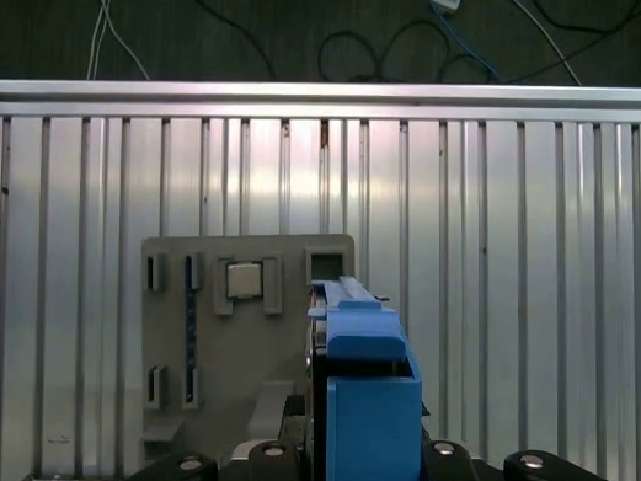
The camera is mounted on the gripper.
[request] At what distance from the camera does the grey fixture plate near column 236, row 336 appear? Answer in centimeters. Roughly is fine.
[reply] I'd estimate 48cm.
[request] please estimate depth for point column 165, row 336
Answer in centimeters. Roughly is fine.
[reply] 47cm, roughly.
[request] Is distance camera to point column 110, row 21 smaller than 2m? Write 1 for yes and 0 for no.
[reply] 1
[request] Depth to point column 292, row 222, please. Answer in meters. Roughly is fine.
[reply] The camera is 0.49m from point column 292, row 222.
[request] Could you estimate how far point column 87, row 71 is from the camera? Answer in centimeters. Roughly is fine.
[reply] 133cm or so.
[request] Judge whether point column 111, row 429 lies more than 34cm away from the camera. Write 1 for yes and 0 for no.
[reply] 1
